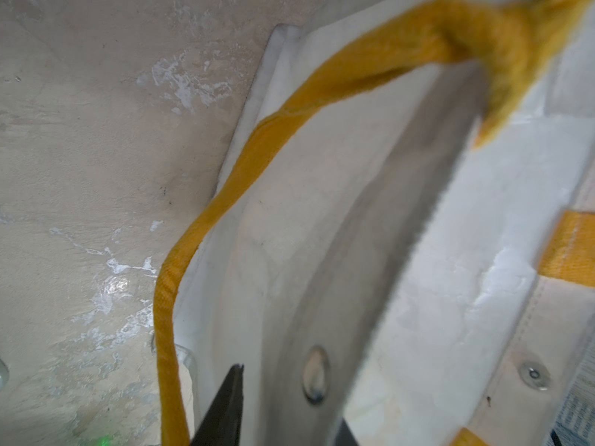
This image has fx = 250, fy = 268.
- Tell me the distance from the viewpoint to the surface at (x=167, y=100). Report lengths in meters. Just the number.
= 0.206
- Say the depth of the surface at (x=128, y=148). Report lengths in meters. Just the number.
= 0.202
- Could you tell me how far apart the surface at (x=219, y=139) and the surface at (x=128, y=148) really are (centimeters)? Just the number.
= 7.7
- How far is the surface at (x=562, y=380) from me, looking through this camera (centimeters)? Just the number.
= 17.7
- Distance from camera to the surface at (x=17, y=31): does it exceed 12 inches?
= No
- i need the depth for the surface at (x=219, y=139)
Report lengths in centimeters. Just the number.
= 23.1
